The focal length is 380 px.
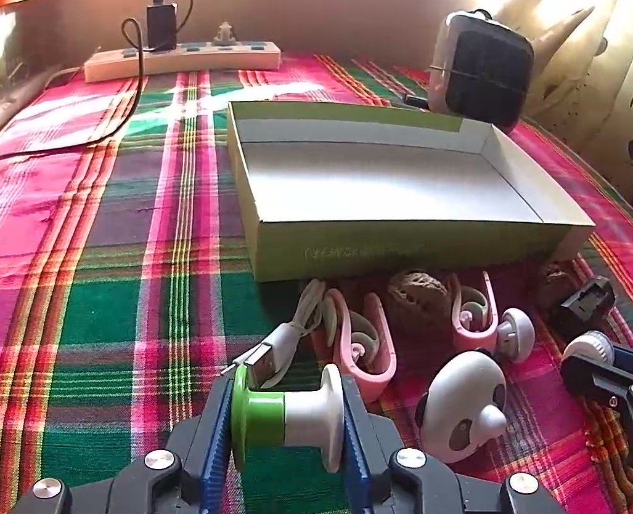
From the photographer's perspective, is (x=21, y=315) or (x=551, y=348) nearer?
(x=21, y=315)

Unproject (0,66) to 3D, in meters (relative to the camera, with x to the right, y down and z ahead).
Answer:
(-0.419, -0.279, 0.337)

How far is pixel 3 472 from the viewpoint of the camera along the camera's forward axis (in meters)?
0.088

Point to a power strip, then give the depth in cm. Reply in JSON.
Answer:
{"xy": [183, 59], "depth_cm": 41.0}

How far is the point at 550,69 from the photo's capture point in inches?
23.49

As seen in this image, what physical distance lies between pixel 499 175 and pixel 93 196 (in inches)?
12.88

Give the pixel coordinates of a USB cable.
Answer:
[281, 346]

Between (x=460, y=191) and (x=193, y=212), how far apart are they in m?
0.194

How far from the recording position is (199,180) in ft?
0.771

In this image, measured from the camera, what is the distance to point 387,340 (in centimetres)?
14.4

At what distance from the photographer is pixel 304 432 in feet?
0.314

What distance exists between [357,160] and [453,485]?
24.5 centimetres

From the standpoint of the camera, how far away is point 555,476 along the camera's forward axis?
0.123 metres

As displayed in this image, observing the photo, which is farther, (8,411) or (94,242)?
(94,242)

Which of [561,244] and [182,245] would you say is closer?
[182,245]

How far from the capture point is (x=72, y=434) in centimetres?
10.8

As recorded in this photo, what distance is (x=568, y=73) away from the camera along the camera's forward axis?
0.577 metres

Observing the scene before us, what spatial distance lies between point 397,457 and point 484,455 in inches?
3.33

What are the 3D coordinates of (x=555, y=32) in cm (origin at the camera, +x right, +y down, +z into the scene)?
(43.2, -40.8, 49.1)
